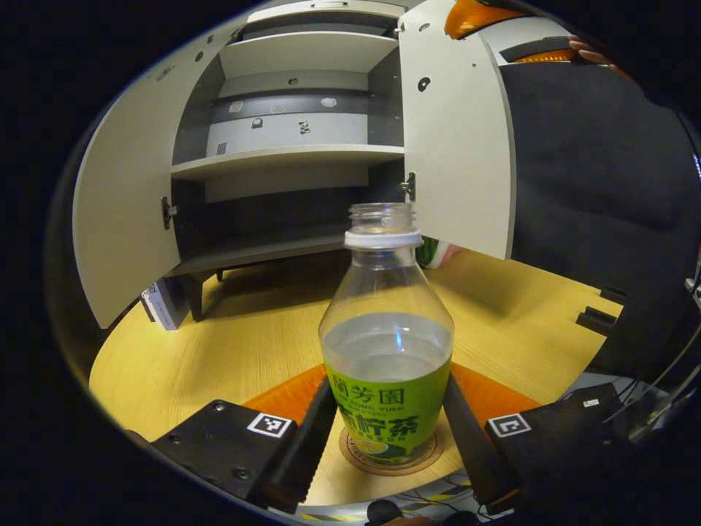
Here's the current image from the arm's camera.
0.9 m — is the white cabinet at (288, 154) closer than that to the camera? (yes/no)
yes
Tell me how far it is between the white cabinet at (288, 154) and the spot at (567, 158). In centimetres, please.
117.4
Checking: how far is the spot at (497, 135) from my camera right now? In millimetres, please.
192
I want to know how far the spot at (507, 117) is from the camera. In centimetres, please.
17.1
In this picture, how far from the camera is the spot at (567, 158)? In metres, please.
0.613
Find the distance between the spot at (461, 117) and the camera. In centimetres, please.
23.7
